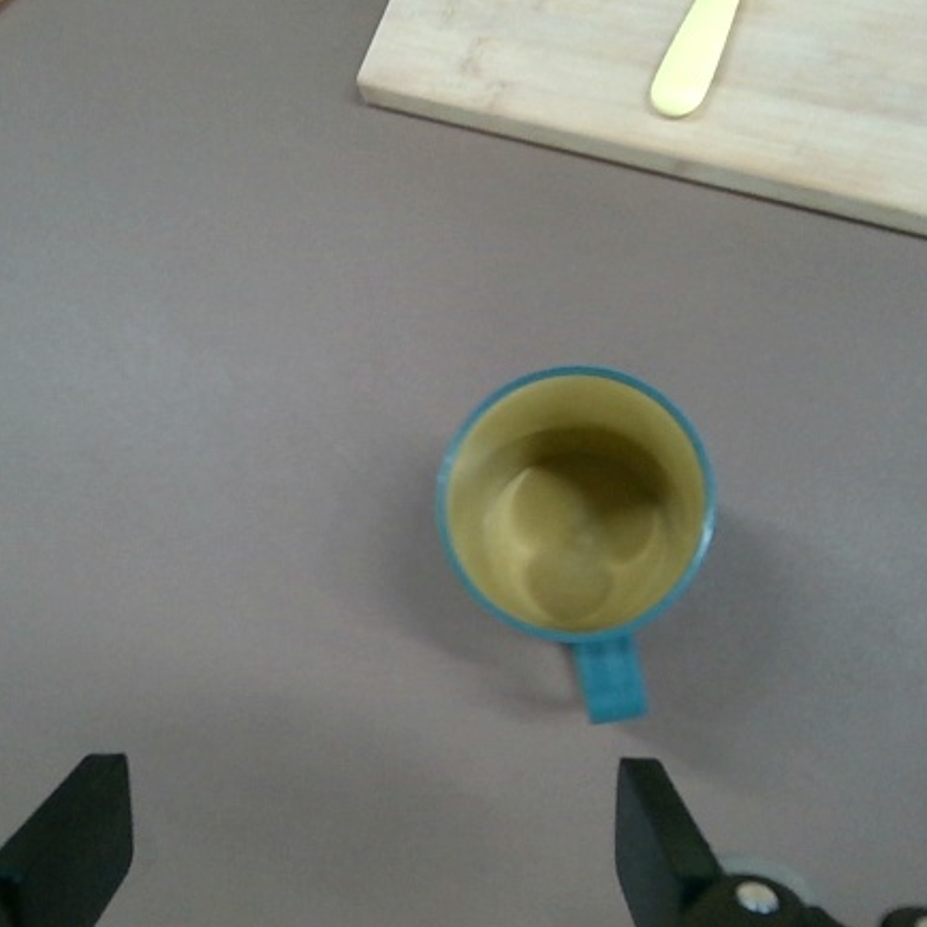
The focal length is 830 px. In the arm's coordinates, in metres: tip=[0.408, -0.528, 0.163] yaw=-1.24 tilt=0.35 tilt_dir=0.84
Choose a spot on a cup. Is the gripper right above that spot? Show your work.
Cup: at (577, 477)
Where the gripper would land: (479, 740)
Gap right in the picture ≈ 0.045 m
Gap up in the picture ≈ 0.103 m
Picture right, in the arm's axes = (cos(yaw), sin(yaw)) = (cos(-1.24), sin(-1.24)) = (0.325, -0.946)
Picture up, in the arm's axes = (-sin(yaw), cos(yaw)) = (0.946, 0.325)
Move = gap right · picture right + gap up · picture up = 0.045 · (0.325, -0.946) + 0.103 · (0.946, 0.325) = (0.112, -0.009) m
Goal = tip + move = (0.408, -0.528) + (0.112, -0.009) = (0.520, -0.537) m
Length of the move = √(0.112² + (-0.009)²) = 0.112 m
Lined up (within 0.02 m)? 0.112 ≥ 0.02, so no
